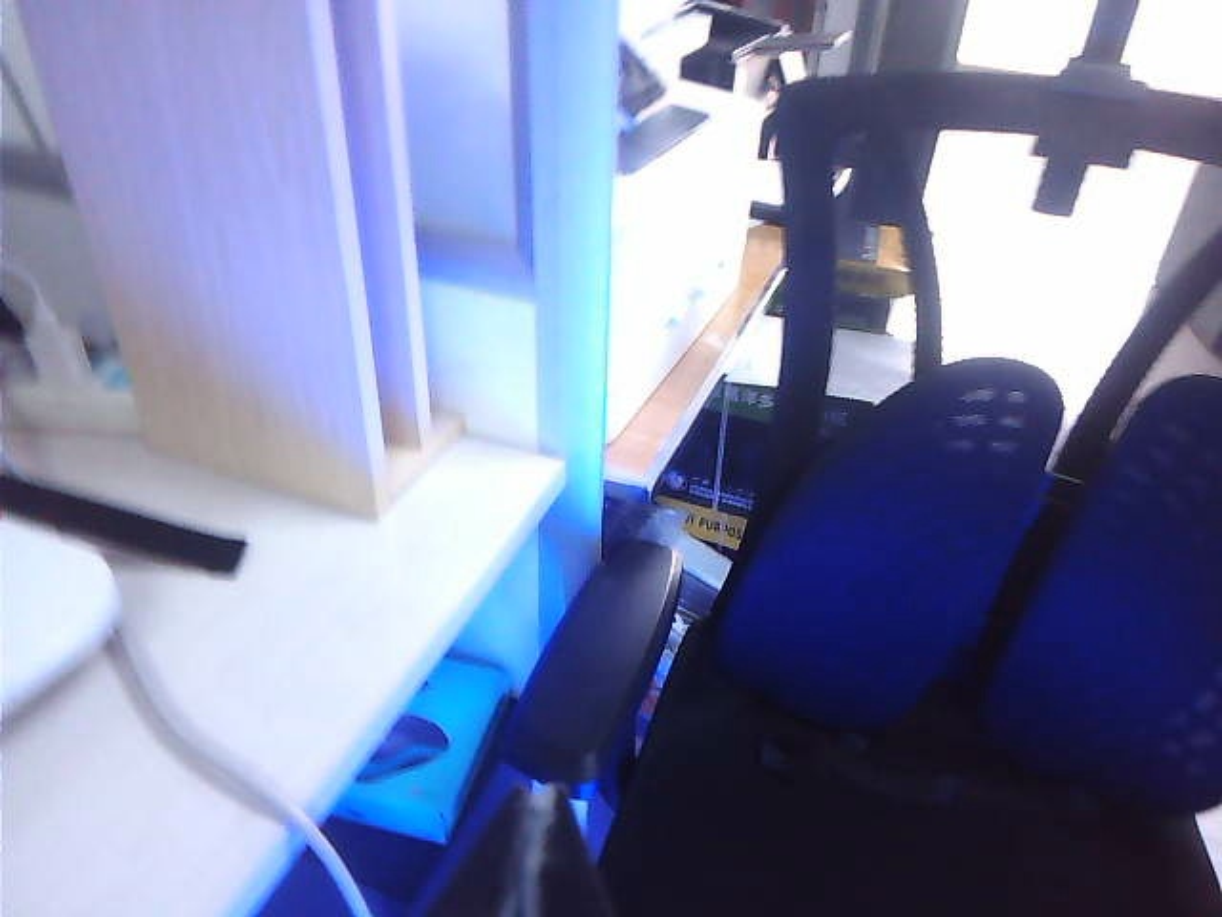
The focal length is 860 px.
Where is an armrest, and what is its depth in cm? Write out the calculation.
Position in the image: (587, 682)
Edges: (551, 639), (645, 686)
Size in the image = sqrt((645 - 551)^2 + (686 - 639)^2) = 105 px
Physical size ≈ 7.7 cm
Distance from the camera = focal length * physical size / size in the image = 860 * 7.7 / 105 = 63.1 cm
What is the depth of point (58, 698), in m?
0.445
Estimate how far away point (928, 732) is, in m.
0.815
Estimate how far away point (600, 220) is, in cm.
56.3
